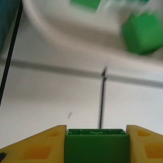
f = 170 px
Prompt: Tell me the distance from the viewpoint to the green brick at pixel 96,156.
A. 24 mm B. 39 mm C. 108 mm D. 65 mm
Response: D. 65 mm

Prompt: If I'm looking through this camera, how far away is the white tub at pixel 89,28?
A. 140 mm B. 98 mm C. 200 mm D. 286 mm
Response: C. 200 mm

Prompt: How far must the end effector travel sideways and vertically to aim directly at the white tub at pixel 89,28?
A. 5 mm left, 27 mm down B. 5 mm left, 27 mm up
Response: B. 5 mm left, 27 mm up

